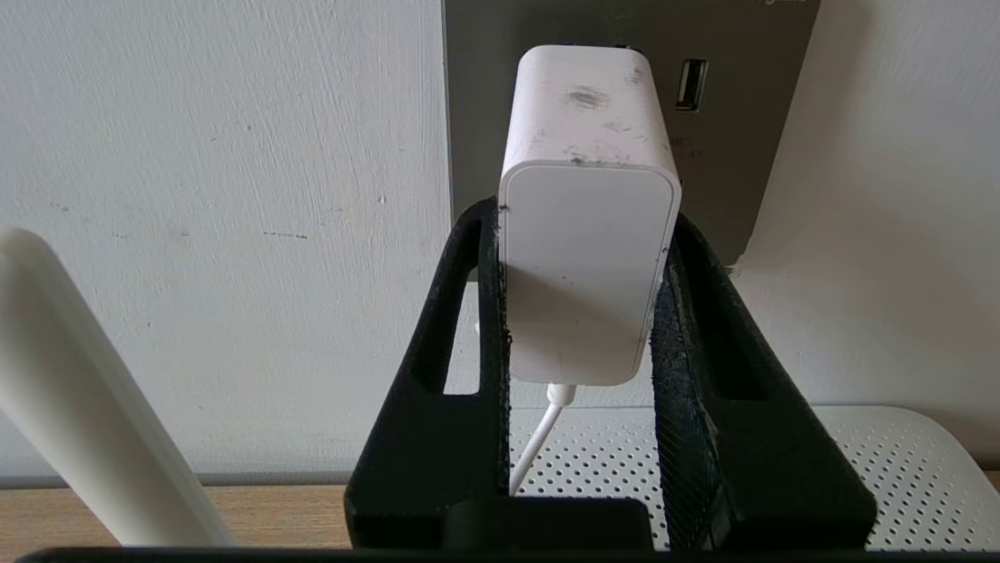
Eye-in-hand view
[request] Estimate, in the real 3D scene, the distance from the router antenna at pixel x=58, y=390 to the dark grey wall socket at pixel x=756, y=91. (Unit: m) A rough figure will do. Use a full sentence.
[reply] The vector from the router antenna at pixel x=58, y=390 to the dark grey wall socket at pixel x=756, y=91 has a length of 0.15 m.
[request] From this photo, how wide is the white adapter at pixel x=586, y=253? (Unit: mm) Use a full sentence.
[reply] In reality, the white adapter at pixel x=586, y=253 is 30 mm wide.
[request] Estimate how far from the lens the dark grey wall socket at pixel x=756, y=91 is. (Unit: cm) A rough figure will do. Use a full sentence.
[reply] The dark grey wall socket at pixel x=756, y=91 lies at roughly 15 cm from the camera.
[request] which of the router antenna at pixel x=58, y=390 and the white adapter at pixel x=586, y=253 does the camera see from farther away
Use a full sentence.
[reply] As for the router antenna at pixel x=58, y=390 and the white adapter at pixel x=586, y=253, the farther away is the white adapter.
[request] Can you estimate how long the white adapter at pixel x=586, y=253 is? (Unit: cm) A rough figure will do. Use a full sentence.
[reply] At its longest, the white adapter at pixel x=586, y=253 measures roughly 8 cm.
